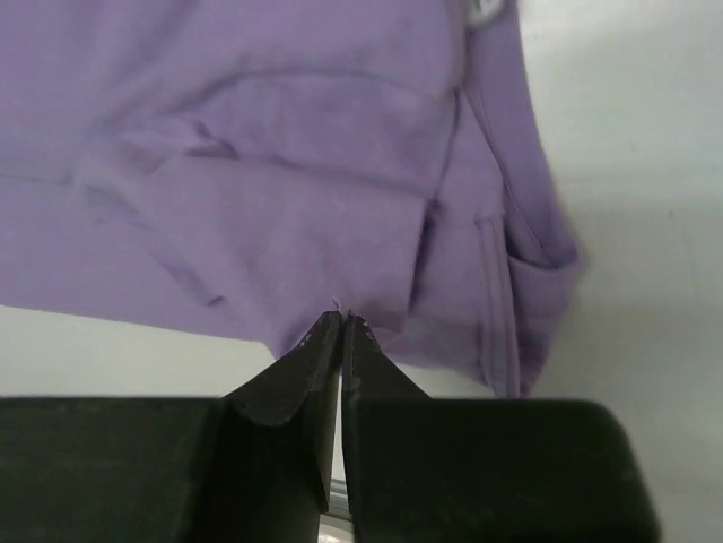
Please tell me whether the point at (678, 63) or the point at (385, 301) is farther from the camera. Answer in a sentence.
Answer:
The point at (385, 301) is more distant.
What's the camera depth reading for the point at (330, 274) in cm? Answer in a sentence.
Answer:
It's roughly 19.2 cm from the lens.
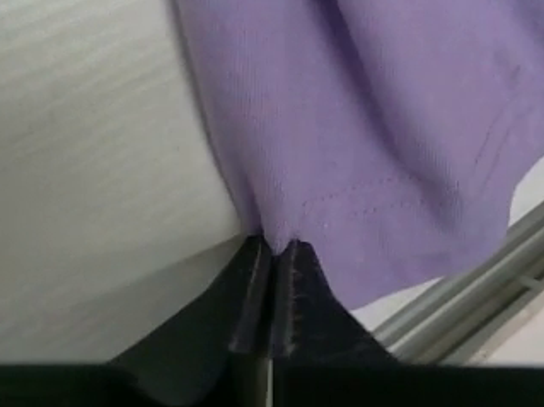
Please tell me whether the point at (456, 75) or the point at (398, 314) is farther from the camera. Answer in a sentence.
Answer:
The point at (398, 314) is more distant.
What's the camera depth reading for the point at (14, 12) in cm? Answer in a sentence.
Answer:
It's roughly 10.8 cm from the lens.
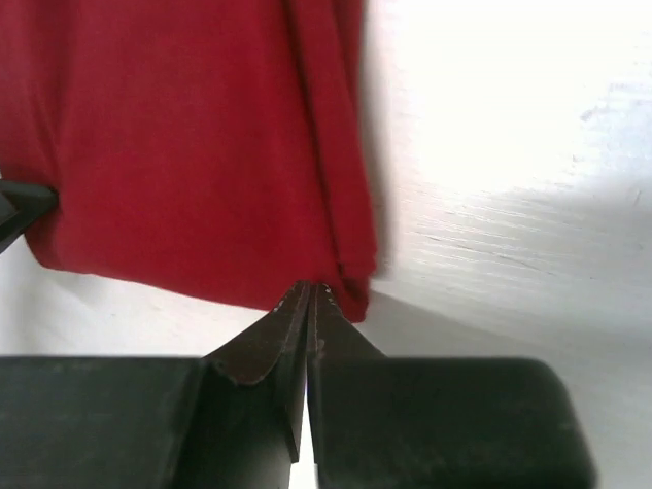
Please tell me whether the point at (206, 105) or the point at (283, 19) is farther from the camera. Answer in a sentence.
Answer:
The point at (206, 105) is more distant.
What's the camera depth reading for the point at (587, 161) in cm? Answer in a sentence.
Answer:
It's roughly 11.0 cm from the lens.
